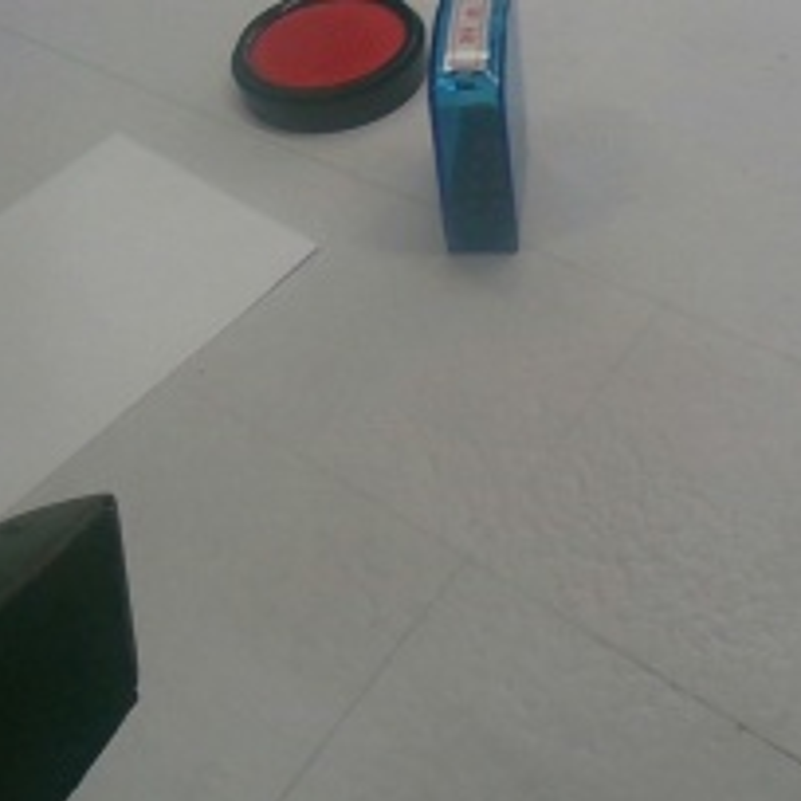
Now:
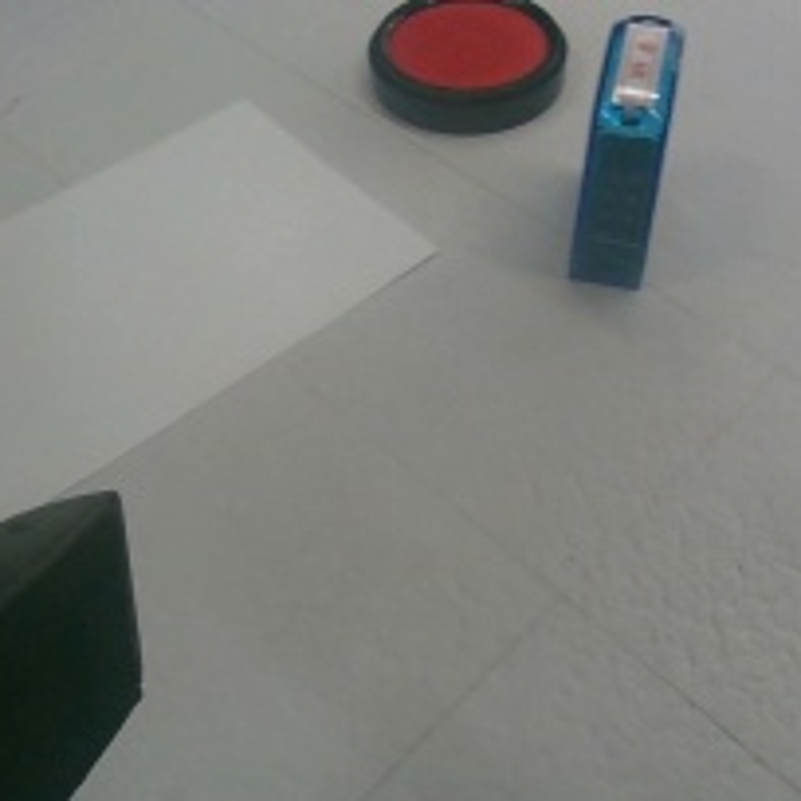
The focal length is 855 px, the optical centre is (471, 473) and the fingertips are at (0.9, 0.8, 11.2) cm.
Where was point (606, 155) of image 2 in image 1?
[451, 123]
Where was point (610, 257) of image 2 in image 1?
[474, 224]
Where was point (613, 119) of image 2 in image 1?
[449, 86]
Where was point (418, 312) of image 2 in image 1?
[304, 309]
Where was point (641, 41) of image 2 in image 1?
[468, 7]
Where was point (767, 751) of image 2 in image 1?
[680, 676]
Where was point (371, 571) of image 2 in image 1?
[278, 564]
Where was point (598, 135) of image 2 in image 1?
[439, 105]
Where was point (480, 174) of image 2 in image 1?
[354, 166]
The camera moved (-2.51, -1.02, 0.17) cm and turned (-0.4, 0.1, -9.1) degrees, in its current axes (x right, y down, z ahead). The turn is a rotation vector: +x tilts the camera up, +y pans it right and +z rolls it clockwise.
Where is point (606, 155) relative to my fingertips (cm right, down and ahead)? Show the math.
Same point in image 1: (451, 123)
Lens distortion: small
Without the rotation = (451, 123) rotated by (0.4, -0.1, 9.1) degrees = (506, 117)
Shift in x = 506 - 606 = -100 px
Pixels from centre = 506 - 471 = 35 px
Depth = (focal length * move right - pixels from centre * move ahead) / shift = (855 * (-2.51) - 35 * 0.17) / (-100) = (-2146.05 - 5.95) / (-100) = -2152 / (-100) = 21.5 cm
Right of the camera = (x - centre x) * depth / focal length = (606 - 471) * 21.5 / 855 = 3.4 cm
Down from the camera = (y - centre y) * depth / focal length = (155 - 473) * 21.5 / 855 = -8.0 cm
Offset = (right, down, depth) - fingertips = (3.4, -8.0, 21.5) - (0.9, 0.8, 11.2) = (2.5, -8.8, 10.3) cm
If I closed now, would that point be between the fingertips? no
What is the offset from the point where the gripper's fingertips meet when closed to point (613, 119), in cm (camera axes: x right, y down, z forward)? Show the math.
Same point in image 1: (449, 86)
Lens distortion: small
Without the rotation = (449, 86) rotated by (0.4, -0.1, 9.1) degrees = (510, 80)
Shift in x = 510 - 613 = -103 px
Pixels from centre = 510 - 471 = 39 px
Depth = (focal length * move right - pixels from centre * move ahead) / shift = (855 * (-2.51) - 39 * 0.17) / (-103) = (-2146.05 - 6.63) / (-103) = -2152.68 / (-103) = 20.9 cm
Right of the camera = (x - centre x) * depth / focal length = (613 - 471) * 20.9 / 855 = 3.5 cm
Down from the camera = (y - centre y) * depth / focal length = (119 - 473) * 20.9 / 855 = -8.7 cm
Offset = (right, down, depth) - fingertips = (3.5, -8.7, 20.9) - (0.9, 0.8, 11.2) = (2.6, -9.5, 9.7) cm
If I closed now, would that point be between the fingertips? no
